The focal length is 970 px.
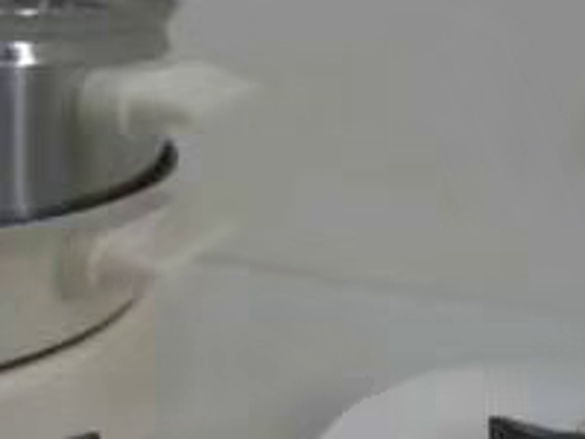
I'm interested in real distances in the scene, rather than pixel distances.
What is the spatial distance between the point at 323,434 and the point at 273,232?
0.274 m

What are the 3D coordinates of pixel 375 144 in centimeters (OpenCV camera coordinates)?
(5.9, -5.3, 69.6)

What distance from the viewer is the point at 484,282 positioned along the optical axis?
2.311 ft

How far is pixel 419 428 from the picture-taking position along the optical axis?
0.501 metres

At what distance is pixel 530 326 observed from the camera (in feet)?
2.243

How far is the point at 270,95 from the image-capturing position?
0.703 metres

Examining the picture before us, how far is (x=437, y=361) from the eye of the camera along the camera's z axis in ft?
2.018

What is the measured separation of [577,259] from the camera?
2.256 feet

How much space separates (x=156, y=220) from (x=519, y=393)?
258 millimetres

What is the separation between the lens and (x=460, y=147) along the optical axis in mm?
684

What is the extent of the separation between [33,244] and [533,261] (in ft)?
1.446

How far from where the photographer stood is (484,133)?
2.225 ft

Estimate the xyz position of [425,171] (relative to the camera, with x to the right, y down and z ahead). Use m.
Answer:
(0.094, -0.034, 0.693)

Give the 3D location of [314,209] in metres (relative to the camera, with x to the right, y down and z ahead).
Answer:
(0.015, -0.007, 0.717)

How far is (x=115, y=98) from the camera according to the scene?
1.125ft

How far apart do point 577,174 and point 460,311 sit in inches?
4.95
